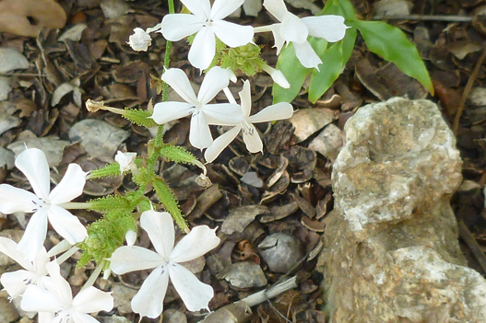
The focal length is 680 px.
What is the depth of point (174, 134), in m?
0.246
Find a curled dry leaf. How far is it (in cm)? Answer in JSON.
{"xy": [24, 15], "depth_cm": 25.8}
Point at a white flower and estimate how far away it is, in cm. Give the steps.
Location: (165, 264)
Endpoints: (156, 213), (190, 310)
Apparent size = sqrt((190 - 156)^2 + (310 - 213)^2) = 103 px
Physical size ≈ 2.5 cm
Distance = focal length * physical size / apparent size = 680 * 2.5 / 103 = 16.5 cm
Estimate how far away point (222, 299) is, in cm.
22.3
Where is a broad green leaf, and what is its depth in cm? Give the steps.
Location: (395, 49)
Endpoints: (351, 21), (432, 86)
Apparent size = sqrt((432 - 351)^2 + (86 - 21)^2) = 104 px
Physical size ≈ 3.4 cm
Distance = focal length * physical size / apparent size = 680 * 3.4 / 104 = 22.2 cm
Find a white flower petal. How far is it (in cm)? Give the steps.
Location: (134, 259)
Endpoints: (110, 261), (162, 258)
Apparent size = sqrt((162 - 110)^2 + (261 - 258)^2) = 52 px
Physical size ≈ 1.3 cm
Distance = focal length * physical size / apparent size = 680 * 1.3 / 52 = 17.0 cm
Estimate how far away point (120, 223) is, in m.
0.176
